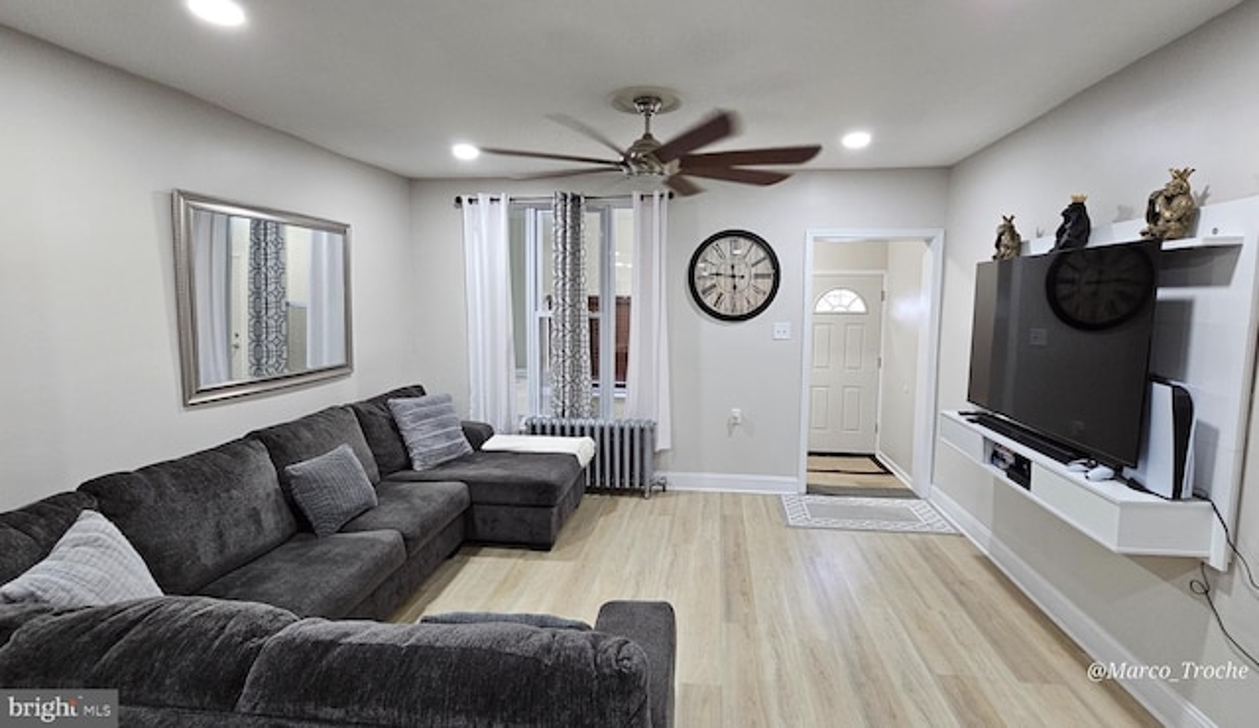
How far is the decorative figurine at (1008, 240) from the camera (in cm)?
339.6
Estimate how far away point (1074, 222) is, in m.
2.750
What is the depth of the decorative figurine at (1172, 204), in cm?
217.2
